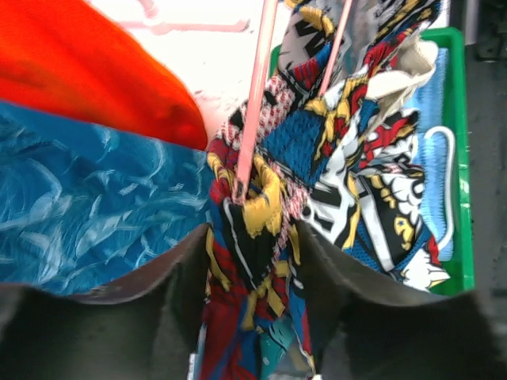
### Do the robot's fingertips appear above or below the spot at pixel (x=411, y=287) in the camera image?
Above.

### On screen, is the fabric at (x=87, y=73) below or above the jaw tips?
Above.

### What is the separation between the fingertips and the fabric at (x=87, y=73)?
217 millimetres.

